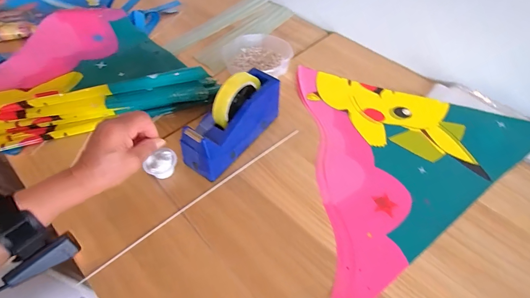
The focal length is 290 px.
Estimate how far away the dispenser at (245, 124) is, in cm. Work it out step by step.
Endpoints: (187, 165), (275, 77)
Real size ≈ 21.5 cm
Size in pixels = √((275 - 187)² + (165 - 77)²) = 124 px
Distance from the camera = focal length × real size / size in pixels = 290 × 21.5 / 124 = 50.3 cm
